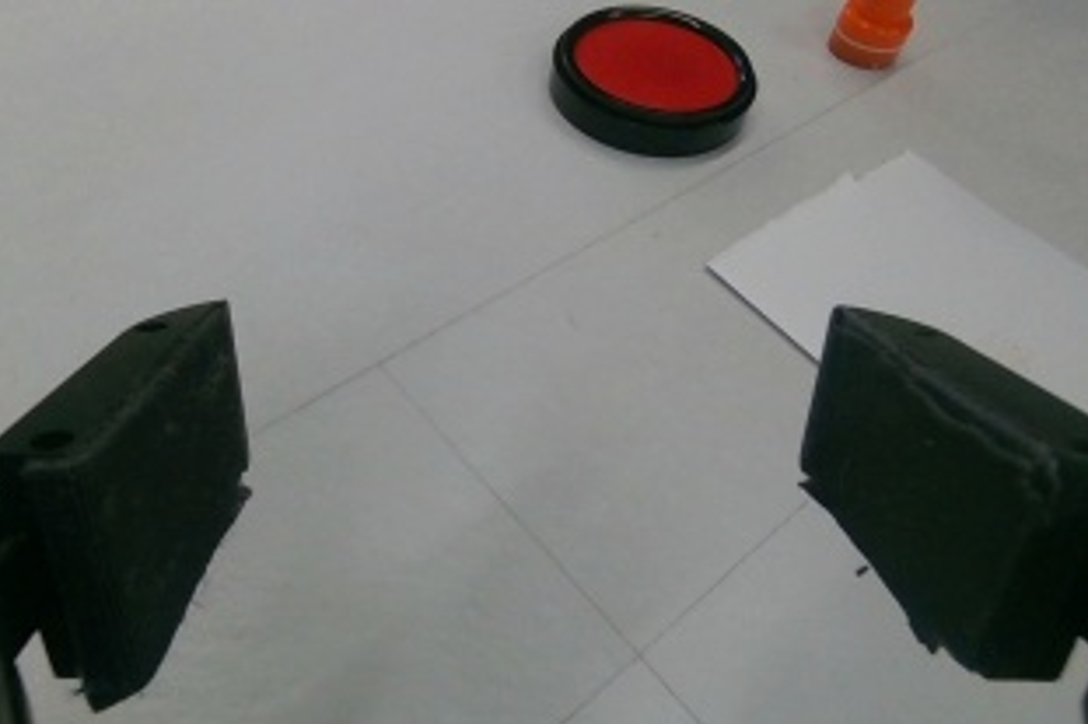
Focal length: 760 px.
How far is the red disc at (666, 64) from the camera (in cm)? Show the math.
Physical size ≈ 5.4 cm
Edges: (578, 64), (732, 64)
Apparent size = 732 - 578 = 154 px
Distance from the camera = focal length × physical size / apparent size = 760 × 5.4 / 154 = 26.6 cm
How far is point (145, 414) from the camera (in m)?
0.078
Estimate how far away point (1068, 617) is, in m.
0.072
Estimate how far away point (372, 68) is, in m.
0.261
